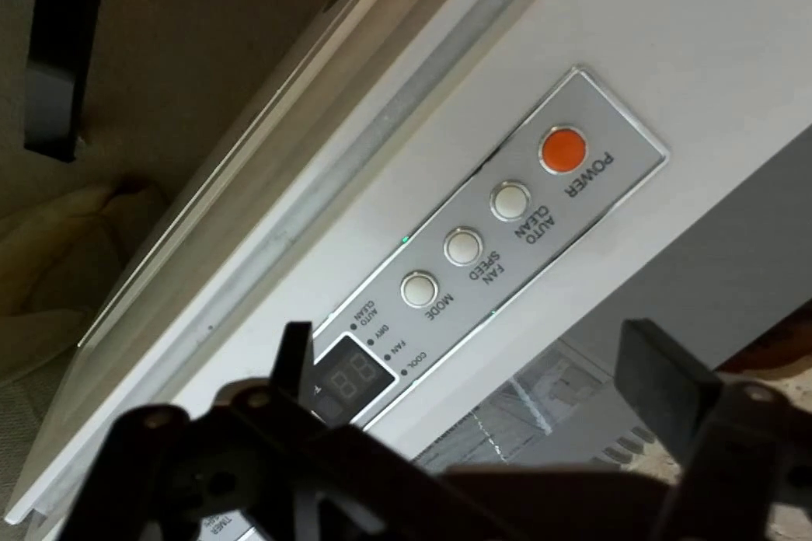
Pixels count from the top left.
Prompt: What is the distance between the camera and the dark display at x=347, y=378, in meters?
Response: 0.253 meters

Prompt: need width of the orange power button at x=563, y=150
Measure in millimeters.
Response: 17 millimeters

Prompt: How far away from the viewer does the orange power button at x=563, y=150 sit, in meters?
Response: 0.210 meters

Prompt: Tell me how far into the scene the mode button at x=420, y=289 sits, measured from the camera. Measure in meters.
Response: 0.235 meters

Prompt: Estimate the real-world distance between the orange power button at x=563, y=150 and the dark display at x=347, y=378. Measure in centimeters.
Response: 13.0 centimeters

